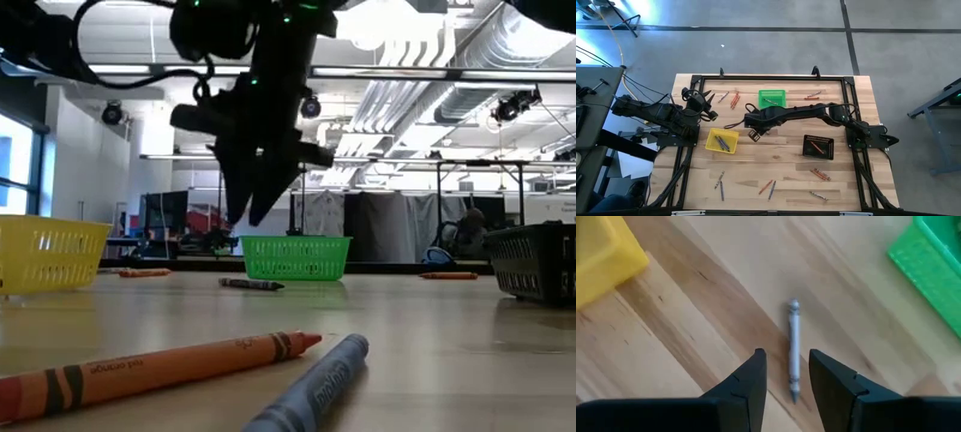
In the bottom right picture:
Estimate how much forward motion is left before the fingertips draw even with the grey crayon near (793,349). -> about 54mm
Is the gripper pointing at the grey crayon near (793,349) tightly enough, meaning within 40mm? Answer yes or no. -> yes
